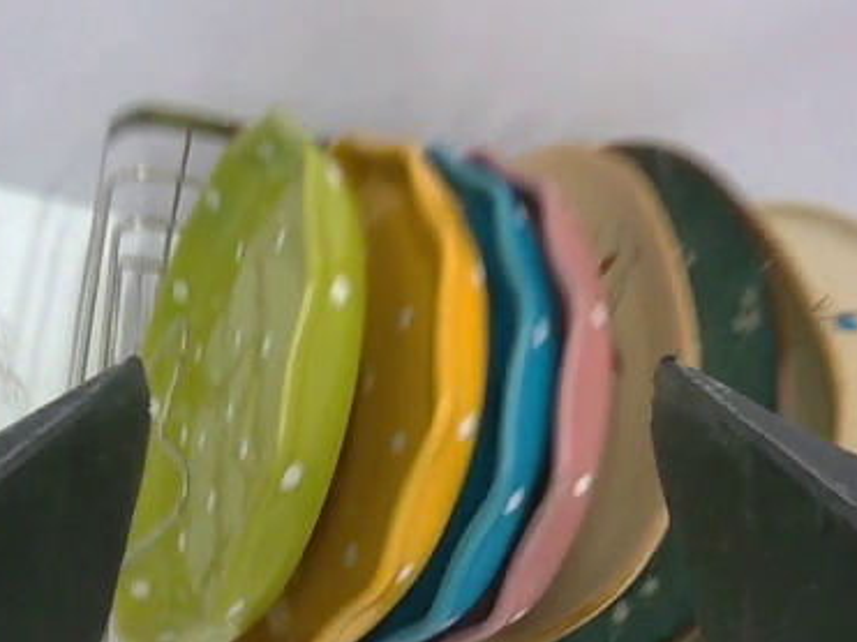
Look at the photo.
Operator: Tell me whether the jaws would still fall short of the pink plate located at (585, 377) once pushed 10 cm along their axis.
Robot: Nope
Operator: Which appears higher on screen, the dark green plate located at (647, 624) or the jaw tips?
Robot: The jaw tips
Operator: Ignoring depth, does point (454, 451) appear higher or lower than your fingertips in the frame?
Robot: Lower
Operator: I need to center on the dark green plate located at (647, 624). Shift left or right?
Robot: Right
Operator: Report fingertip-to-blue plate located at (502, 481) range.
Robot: 12.2 cm
